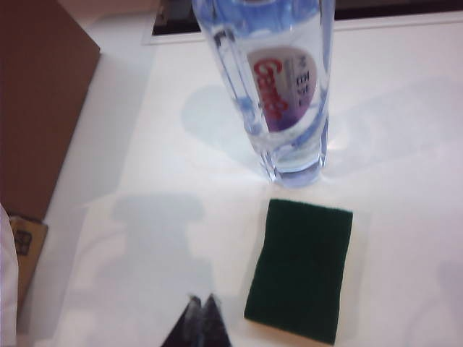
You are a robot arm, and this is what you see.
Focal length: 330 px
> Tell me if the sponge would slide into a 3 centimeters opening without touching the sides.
No
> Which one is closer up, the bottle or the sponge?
The bottle
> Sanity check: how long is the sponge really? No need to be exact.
About 10 centimeters
